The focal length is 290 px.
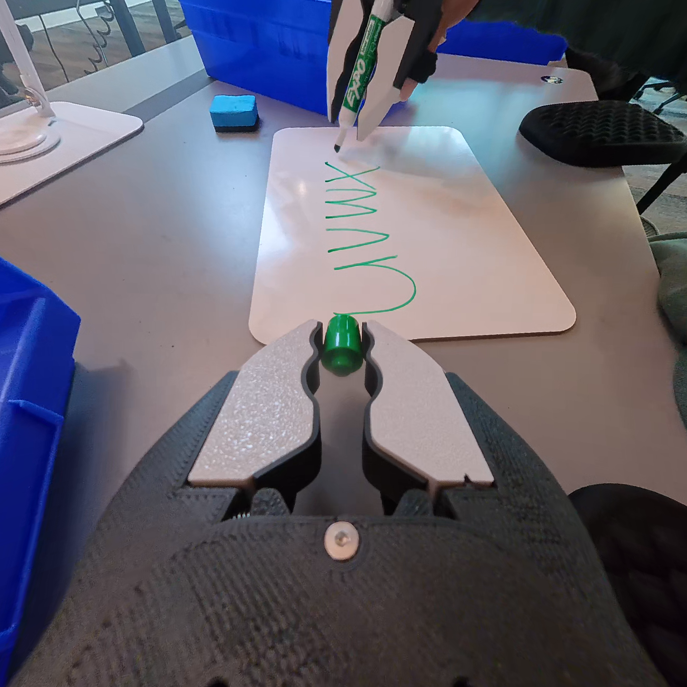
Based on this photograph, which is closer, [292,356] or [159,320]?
[292,356]

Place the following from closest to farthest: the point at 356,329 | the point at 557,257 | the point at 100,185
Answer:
the point at 356,329 < the point at 557,257 < the point at 100,185

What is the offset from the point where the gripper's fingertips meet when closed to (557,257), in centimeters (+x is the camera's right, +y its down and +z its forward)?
(17.9, -6.3, 9.6)

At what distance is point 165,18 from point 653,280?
1.006m

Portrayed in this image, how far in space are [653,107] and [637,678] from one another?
3807mm

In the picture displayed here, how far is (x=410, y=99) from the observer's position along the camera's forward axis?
42.4cm

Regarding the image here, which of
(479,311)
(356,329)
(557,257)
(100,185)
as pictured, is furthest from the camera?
(100,185)

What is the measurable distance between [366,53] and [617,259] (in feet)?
0.919

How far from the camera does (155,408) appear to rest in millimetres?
164

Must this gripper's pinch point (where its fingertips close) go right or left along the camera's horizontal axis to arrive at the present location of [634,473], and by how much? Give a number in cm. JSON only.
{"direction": "right", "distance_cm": 15.2}

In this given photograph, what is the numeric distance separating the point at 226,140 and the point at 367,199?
7.96 inches

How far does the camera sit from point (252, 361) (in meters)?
0.099

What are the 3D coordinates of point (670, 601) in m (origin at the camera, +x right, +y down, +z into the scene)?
(0.123, 0.097, 0.108)

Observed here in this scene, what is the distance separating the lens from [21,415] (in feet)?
0.380

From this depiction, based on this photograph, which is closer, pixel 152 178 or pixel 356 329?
pixel 356 329

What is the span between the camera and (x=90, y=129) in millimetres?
341

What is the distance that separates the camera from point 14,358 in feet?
0.399

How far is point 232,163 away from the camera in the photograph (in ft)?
1.028

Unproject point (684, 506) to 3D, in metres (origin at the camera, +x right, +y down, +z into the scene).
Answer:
(0.154, 0.074, 0.130)

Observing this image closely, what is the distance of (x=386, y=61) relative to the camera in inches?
9.85

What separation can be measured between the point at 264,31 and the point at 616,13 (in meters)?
0.359

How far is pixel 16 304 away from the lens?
13.9 cm

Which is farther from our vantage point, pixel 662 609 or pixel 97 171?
pixel 97 171

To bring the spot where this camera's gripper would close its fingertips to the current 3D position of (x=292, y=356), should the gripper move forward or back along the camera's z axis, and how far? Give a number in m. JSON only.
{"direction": "back", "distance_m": 0.043}

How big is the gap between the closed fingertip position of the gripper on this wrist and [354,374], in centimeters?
4.5

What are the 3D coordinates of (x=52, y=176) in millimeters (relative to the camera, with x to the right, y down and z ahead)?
(-294, -168, 291)

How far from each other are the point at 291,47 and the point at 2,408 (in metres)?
0.449
